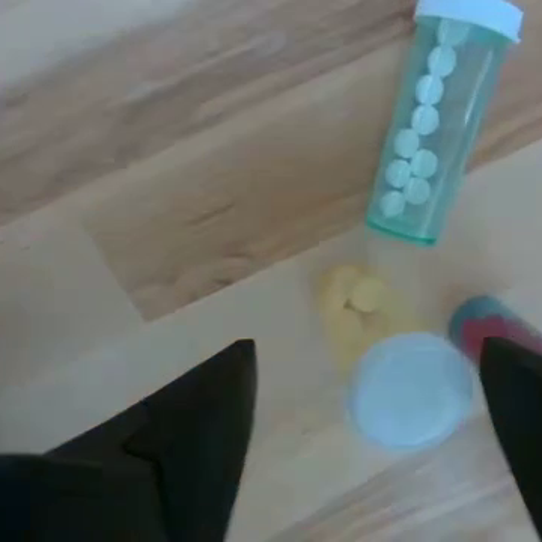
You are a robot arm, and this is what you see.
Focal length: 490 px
lateral gap from the gripper to the green bottle = Right: 21 mm.
wrist-cam vertical offset from the gripper axis to the green bottle = Up: 48 mm.
the green bottle along-axis offset from the jaw tips = 42 mm.
